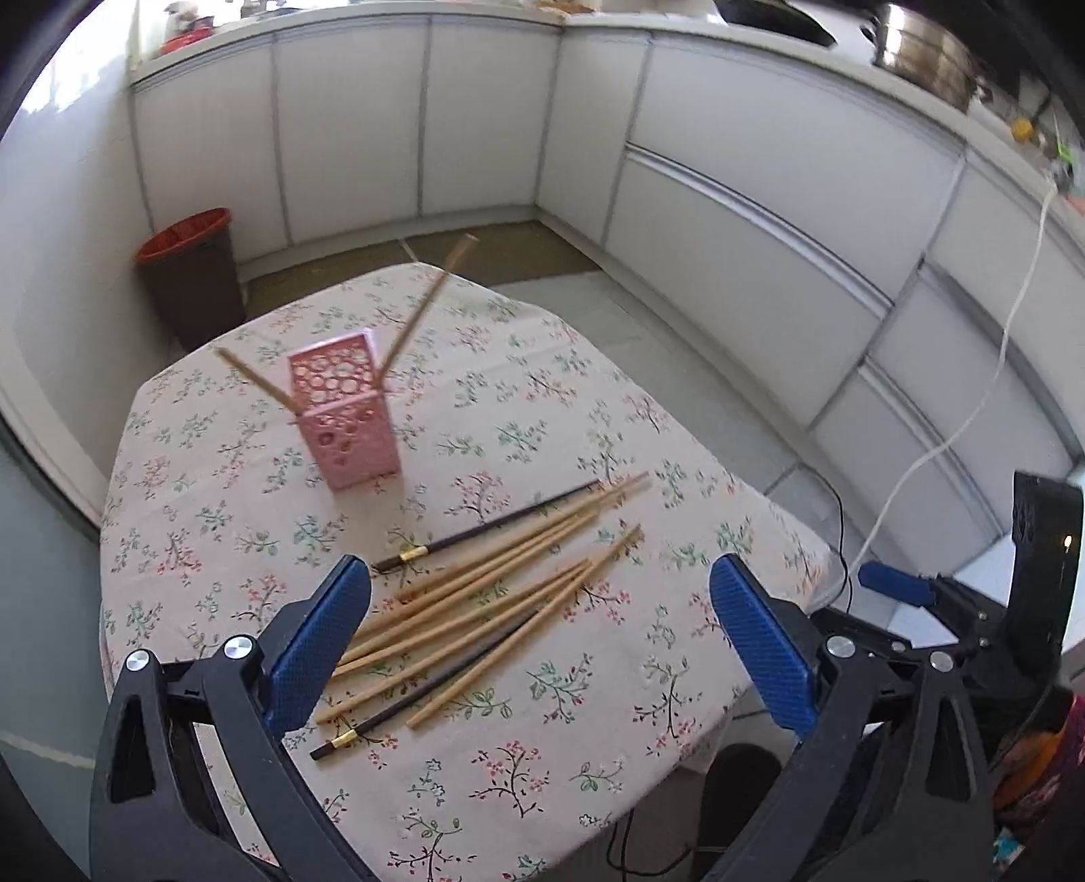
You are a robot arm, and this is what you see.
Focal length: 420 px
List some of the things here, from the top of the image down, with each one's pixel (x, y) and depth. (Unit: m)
1. wooden chopstick: [450, 595], 0.286 m
2. wooden chopstick: [559, 600], 0.293 m

